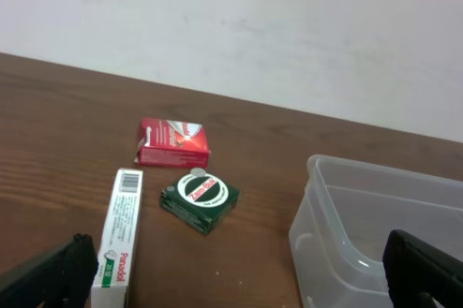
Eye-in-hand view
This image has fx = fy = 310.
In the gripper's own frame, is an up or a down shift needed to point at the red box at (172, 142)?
Down
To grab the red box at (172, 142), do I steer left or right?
Left
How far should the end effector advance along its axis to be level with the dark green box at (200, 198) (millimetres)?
190 millimetres
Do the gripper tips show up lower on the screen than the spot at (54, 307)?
Nope
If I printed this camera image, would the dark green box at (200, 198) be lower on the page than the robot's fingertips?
Nope
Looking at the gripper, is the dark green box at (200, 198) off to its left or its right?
Left
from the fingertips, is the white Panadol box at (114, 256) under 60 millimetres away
Nope
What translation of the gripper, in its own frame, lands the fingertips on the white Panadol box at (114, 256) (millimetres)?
83 millimetres to the left, then 95 millimetres down, then 84 millimetres forward
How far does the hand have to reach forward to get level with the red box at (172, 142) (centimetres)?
27.3 centimetres
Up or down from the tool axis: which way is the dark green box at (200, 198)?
Down
